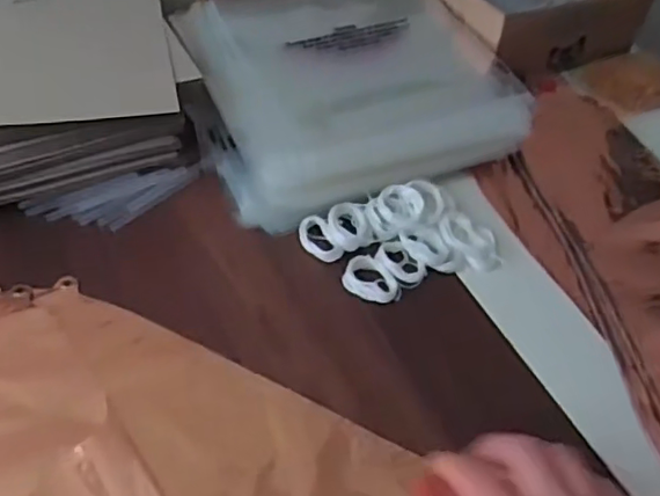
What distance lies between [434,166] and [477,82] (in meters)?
0.101

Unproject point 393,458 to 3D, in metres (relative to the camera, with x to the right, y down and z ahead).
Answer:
(0.034, 0.113, 0.375)

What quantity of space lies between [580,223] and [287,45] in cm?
26.4

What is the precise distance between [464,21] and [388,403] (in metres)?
0.357

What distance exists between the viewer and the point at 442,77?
0.561 meters

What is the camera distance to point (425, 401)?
40.3cm

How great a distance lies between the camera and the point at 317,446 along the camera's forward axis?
1.241 feet

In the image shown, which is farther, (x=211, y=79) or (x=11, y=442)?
(x=211, y=79)

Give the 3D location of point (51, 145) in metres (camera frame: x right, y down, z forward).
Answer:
(-0.191, -0.070, 0.462)

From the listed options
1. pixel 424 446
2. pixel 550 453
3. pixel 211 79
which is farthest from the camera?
pixel 211 79

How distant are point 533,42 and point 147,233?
1.184ft

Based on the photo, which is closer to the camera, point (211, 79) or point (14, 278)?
point (14, 278)

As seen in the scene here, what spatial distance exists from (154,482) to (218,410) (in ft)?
0.170

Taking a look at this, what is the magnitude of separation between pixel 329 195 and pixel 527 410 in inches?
7.53

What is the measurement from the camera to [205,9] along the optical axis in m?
0.569

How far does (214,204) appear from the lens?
489 mm

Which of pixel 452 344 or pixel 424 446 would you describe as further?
pixel 452 344

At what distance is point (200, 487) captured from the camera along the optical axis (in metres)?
0.357

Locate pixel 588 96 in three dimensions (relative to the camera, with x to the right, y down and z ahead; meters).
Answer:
(0.228, -0.134, 0.619)

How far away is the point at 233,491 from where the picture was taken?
1.173 feet

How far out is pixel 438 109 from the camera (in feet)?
1.780

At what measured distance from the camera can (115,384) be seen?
1.266 ft

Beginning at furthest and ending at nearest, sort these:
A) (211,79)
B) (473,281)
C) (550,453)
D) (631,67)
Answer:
(631,67), (211,79), (473,281), (550,453)
